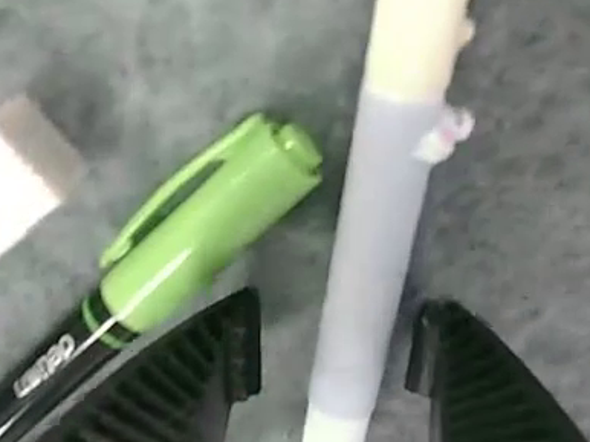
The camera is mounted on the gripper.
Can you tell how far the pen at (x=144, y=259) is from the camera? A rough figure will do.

Roughly 4 inches from the viewpoint.

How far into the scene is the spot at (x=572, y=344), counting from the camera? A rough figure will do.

5 inches.

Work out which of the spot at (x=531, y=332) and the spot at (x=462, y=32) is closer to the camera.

The spot at (x=462, y=32), I think.

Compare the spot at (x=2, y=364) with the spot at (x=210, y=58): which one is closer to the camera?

The closer one is the spot at (x=210, y=58).

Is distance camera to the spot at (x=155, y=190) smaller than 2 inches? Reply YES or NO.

NO

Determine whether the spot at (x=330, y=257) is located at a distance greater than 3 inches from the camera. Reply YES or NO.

YES

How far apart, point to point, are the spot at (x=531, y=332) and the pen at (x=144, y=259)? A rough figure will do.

Roughly 3 inches.

